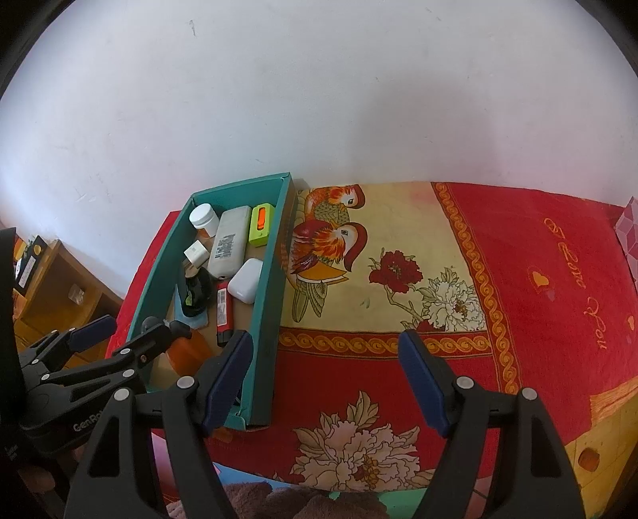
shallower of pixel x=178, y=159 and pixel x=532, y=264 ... pixel x=532, y=264
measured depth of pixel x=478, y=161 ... 30.2 centimetres
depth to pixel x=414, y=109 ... 26.0 centimetres
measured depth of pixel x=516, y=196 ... 30.6 centimetres
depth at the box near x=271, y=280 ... 24.6 centimetres
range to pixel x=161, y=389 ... 23.6 centimetres
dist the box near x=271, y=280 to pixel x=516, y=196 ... 40.7 centimetres
